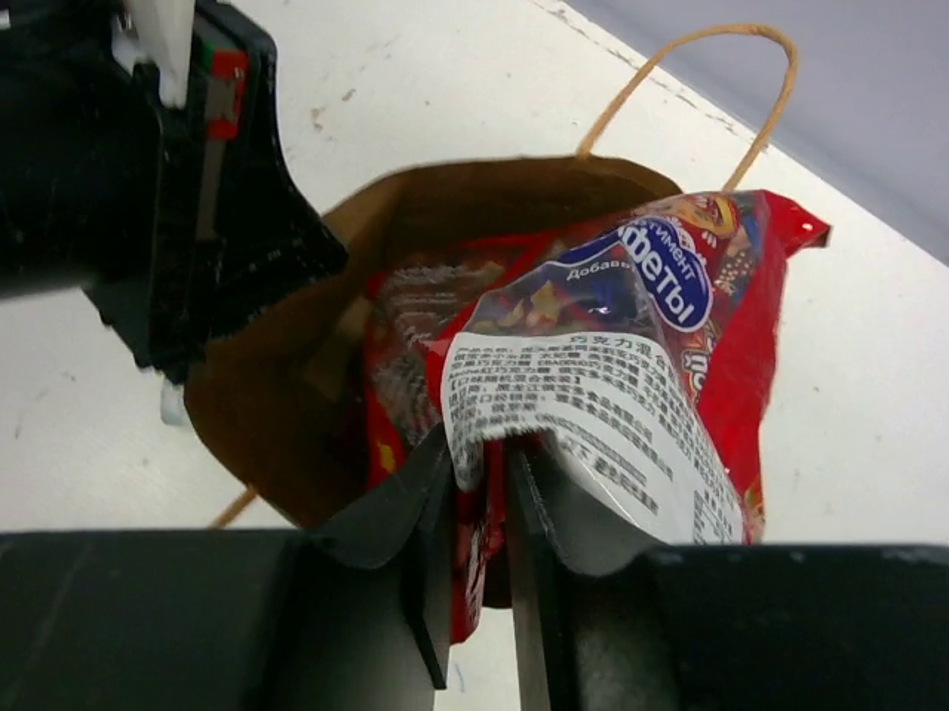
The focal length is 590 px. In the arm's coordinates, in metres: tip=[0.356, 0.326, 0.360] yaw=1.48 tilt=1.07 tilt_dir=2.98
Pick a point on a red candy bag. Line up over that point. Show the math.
Red candy bag: at (593, 371)
Spot straight below the gripper: (480, 434)
Offset right in the picture ~ 0.022 m
Offset up in the picture ~ 0.013 m
Picture right, in the arm's axes = (cos(yaw), sin(yaw)) = (cos(1.48), sin(1.48)) = (0.091, 0.996)
Picture up, in the arm's axes = (-sin(yaw), cos(yaw)) = (-0.996, 0.091)
Move = offset right * picture right + offset up * picture up = 0.022 * (0.091, 0.996) + 0.013 * (-0.996, 0.091) = (-0.011, 0.023) m
Target = tip + move = (0.356, 0.326) + (-0.011, 0.023) = (0.345, 0.349) m
Length of the move = sqrt((-0.011)**2 + 0.023**2) = 0.025 m
Lined up before moving (within 0.02 m)? 0.025 >= 0.02, so no
